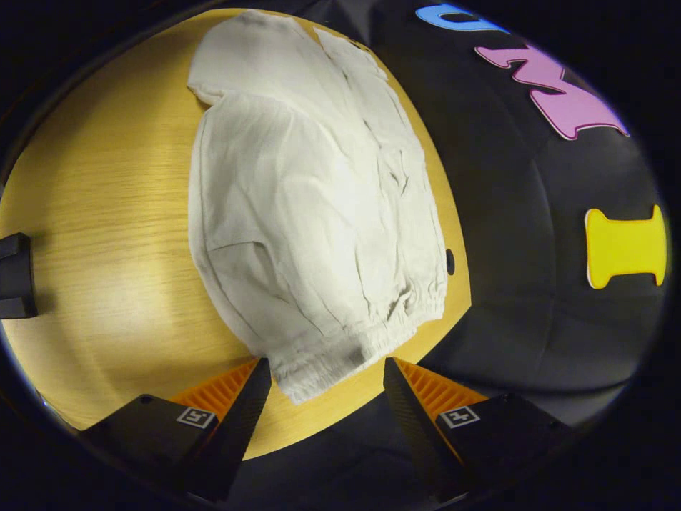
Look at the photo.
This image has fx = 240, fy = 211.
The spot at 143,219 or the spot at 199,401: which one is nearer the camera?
I'd say the spot at 199,401.

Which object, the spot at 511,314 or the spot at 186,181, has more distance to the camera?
The more distant is the spot at 511,314.

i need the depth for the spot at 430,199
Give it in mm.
It's roughly 366mm from the lens.

